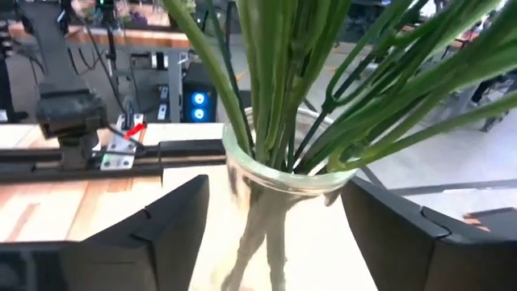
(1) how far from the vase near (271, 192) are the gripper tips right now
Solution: 8 millimeters
